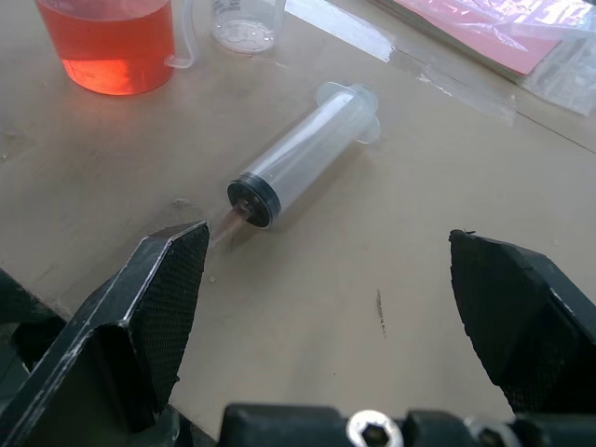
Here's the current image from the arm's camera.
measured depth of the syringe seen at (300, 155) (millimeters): 236
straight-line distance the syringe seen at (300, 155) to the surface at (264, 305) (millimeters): 99
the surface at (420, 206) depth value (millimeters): 252
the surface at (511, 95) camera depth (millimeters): 367
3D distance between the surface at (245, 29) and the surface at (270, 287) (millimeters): 239
